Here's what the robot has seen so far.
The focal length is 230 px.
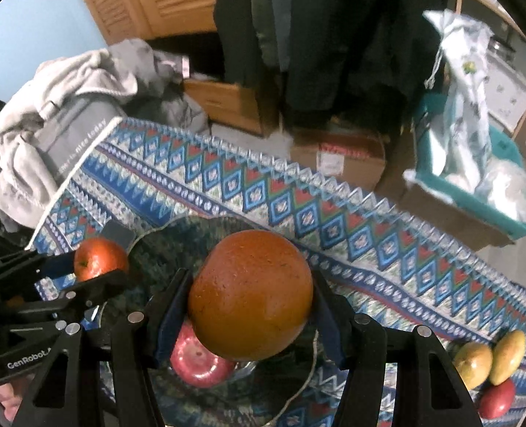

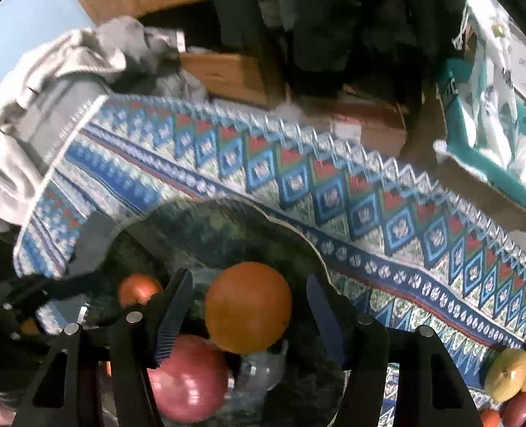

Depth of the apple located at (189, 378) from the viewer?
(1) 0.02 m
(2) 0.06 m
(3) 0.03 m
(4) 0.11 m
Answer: 4
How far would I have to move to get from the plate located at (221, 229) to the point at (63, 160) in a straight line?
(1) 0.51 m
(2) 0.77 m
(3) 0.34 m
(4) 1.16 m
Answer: 3
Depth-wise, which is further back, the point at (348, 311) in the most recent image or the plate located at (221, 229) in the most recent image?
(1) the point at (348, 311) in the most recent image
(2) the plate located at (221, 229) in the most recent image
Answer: 2
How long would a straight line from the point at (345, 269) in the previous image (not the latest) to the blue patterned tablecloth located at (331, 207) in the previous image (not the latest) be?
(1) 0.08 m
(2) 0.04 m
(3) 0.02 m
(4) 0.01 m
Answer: 1
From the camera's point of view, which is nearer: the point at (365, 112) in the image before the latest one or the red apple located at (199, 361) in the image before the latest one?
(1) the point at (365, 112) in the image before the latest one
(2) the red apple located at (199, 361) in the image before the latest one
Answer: 2
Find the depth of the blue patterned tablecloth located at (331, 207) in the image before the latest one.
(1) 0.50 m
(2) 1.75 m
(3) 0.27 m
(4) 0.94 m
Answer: 3
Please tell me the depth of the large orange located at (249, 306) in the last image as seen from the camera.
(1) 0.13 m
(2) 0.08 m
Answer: 1
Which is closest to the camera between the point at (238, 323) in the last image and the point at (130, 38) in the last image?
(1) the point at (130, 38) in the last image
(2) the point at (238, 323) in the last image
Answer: 2
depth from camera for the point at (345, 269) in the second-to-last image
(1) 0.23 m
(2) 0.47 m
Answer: 1
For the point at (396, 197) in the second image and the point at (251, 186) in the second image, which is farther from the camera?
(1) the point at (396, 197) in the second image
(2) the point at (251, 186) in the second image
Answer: 2
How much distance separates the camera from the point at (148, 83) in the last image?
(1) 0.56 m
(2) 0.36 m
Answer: 1
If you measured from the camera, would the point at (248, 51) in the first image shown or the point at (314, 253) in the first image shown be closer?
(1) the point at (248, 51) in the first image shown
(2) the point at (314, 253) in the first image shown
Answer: 2
